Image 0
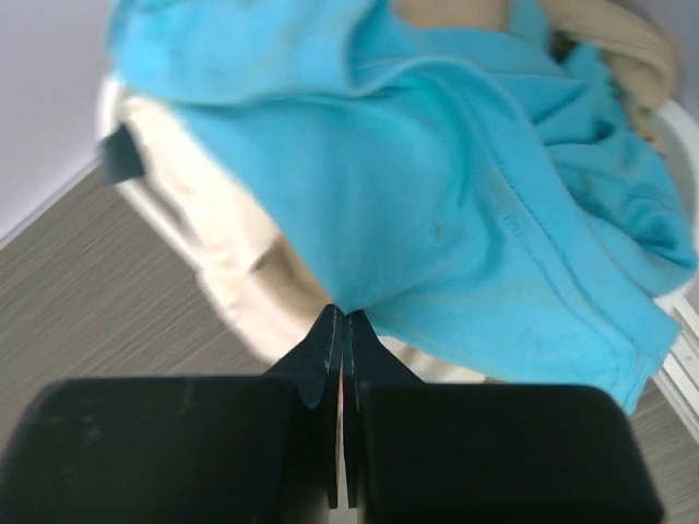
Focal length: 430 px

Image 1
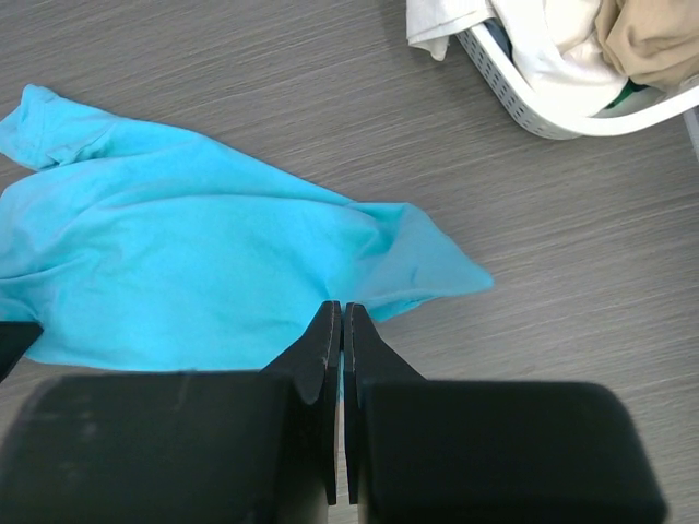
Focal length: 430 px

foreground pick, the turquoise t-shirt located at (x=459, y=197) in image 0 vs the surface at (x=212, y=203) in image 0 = The turquoise t-shirt located at (x=459, y=197) in image 0
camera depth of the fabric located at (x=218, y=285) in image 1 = 392mm
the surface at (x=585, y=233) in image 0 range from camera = 151mm
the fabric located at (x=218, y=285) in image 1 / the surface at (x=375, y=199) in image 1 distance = 163mm
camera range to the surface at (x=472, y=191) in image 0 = 150mm
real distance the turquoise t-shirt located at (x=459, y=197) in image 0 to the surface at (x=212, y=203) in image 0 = 132mm
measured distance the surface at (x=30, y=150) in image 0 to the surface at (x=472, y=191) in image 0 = 383mm
